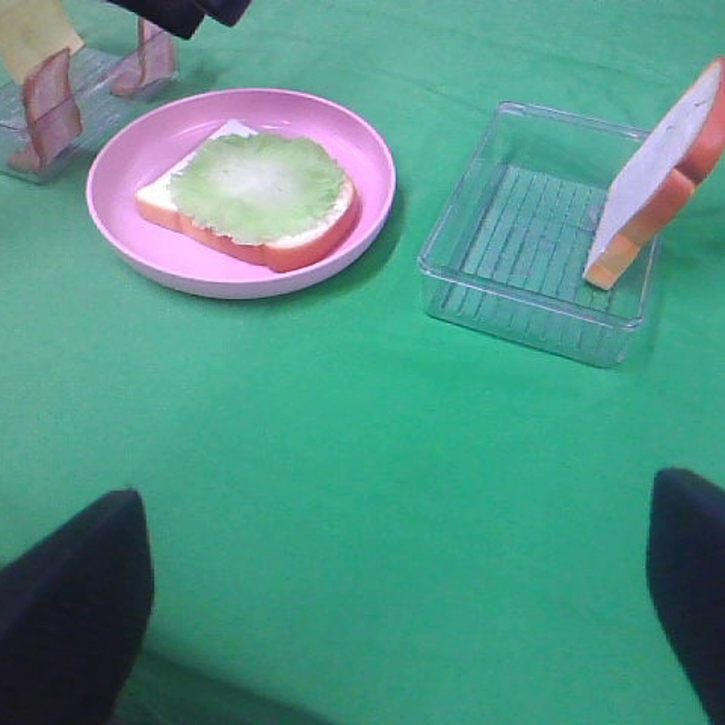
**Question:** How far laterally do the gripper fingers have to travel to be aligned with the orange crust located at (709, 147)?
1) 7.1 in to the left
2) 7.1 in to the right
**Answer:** 2)

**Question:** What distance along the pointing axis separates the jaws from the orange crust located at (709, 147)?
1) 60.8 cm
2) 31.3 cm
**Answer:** 2)

